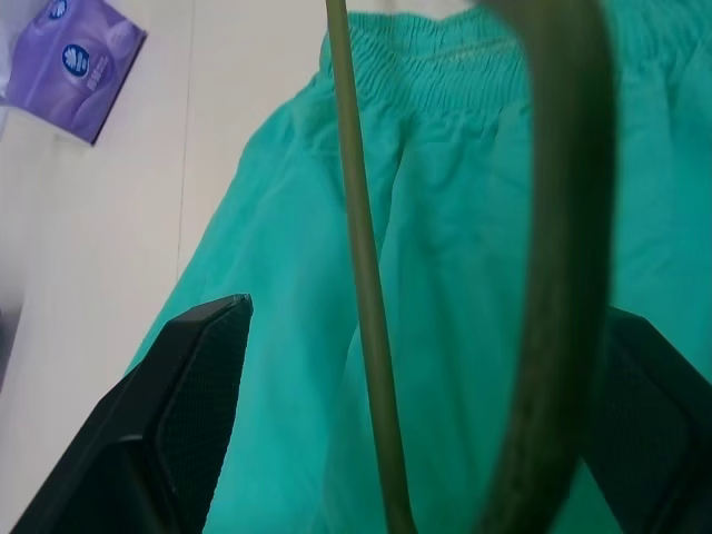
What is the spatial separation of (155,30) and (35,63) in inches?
4.04

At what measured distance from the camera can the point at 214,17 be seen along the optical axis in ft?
1.101

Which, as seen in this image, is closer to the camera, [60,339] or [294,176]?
[294,176]

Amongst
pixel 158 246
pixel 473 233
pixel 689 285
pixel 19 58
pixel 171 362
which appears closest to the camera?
pixel 171 362

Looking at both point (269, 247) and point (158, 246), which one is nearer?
point (269, 247)

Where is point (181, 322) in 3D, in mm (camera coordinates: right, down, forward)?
(-32, 10, 81)

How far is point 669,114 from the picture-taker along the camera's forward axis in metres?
0.122

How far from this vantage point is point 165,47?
371 millimetres

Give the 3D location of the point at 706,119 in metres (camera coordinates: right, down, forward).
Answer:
(0.096, -0.041, 0.117)

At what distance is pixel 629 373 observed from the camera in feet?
0.237

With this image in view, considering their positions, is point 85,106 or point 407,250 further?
point 85,106

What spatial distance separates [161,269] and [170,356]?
22.5 cm

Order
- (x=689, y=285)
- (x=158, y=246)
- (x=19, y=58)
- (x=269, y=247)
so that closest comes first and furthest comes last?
(x=689, y=285) → (x=269, y=247) → (x=158, y=246) → (x=19, y=58)

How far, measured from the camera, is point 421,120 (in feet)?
0.570

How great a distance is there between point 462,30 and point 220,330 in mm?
168

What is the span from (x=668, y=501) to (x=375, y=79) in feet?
0.554

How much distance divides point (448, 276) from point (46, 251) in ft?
1.274

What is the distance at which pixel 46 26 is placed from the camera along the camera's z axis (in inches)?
13.82

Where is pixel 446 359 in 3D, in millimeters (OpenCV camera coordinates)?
(28, 28, 135)

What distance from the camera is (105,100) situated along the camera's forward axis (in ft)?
1.263

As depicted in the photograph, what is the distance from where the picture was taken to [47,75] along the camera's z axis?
35.0cm

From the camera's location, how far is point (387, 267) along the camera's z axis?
151 millimetres
